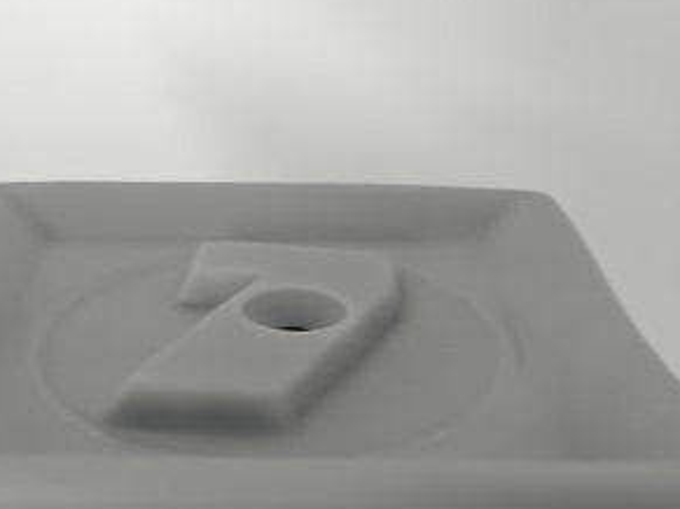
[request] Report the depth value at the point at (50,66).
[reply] 17.5 cm
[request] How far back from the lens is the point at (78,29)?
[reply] 17.3 cm
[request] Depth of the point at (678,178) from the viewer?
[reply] 18.3 cm
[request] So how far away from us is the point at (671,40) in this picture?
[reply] 17.7 cm
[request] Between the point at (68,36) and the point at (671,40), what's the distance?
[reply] 8.9 cm
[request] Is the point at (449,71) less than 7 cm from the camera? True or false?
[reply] false
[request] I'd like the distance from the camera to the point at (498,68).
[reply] 17.7 cm
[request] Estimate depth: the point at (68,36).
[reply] 17.3 cm
